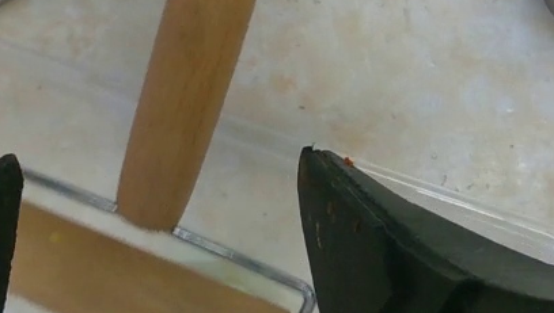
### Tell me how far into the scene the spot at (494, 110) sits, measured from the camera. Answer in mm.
approx. 323 mm

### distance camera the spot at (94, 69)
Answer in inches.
approx. 14 in

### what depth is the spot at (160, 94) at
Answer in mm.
approx. 150 mm

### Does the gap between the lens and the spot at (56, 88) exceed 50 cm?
no

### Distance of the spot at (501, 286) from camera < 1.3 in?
no

